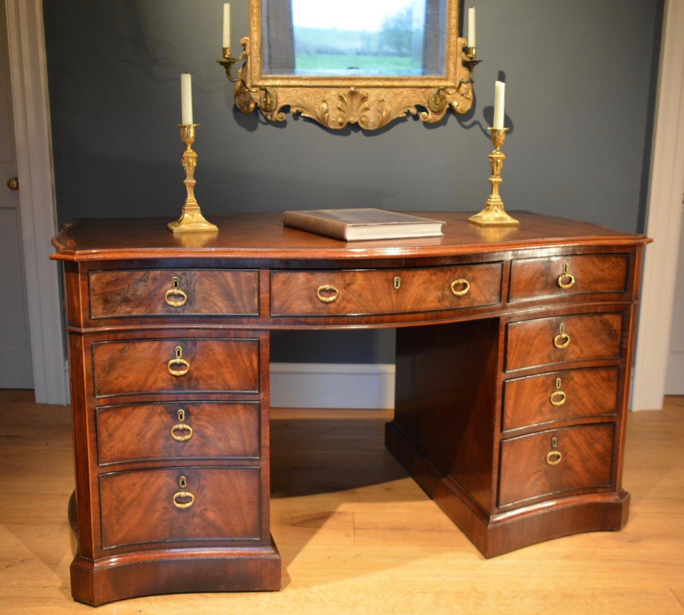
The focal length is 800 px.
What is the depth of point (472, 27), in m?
2.930
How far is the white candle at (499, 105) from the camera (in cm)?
233.2
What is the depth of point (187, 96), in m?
2.082
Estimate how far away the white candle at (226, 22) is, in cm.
282.6
